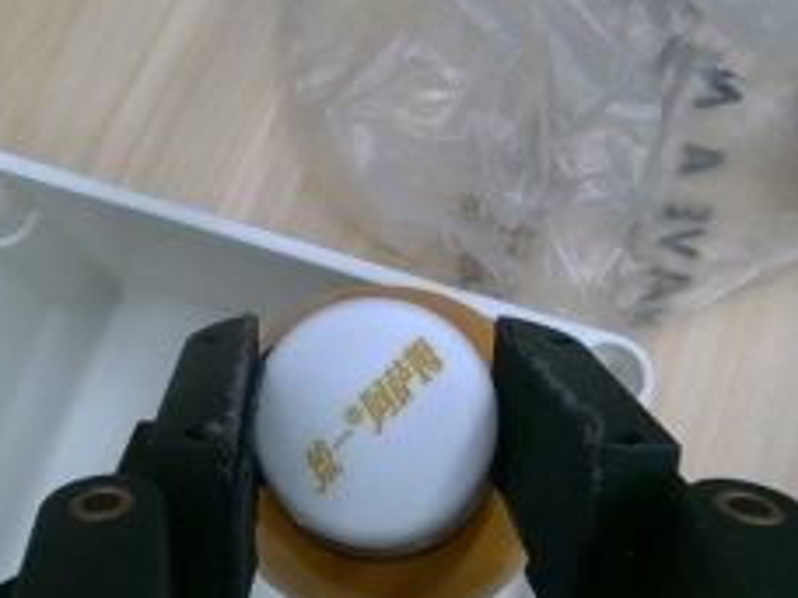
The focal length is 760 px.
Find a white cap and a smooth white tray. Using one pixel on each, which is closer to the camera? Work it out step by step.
White cap: at (376, 421), depth ≈ 9.0 cm
Smooth white tray: at (50, 281), depth ≈ 25.3 cm
Compare the depths: 9.0 < 25.3
Answer: white cap
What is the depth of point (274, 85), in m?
0.29
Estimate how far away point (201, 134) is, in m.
0.28
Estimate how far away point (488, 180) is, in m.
0.21
